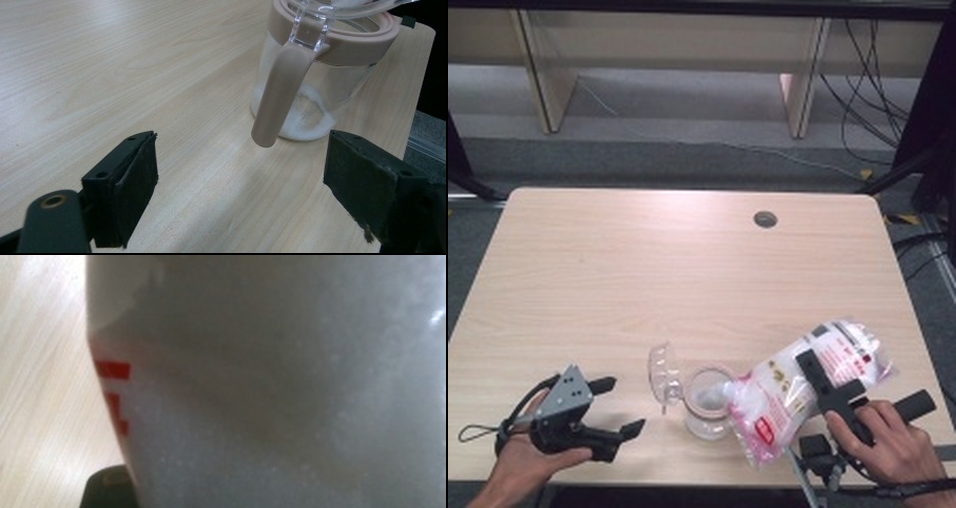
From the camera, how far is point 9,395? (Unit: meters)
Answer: 0.253 m.
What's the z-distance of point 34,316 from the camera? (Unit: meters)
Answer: 0.241 m.
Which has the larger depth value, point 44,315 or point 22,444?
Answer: Point 22,444.
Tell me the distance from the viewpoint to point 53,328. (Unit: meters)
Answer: 0.265 m.
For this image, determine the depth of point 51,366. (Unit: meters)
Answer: 0.284 m.
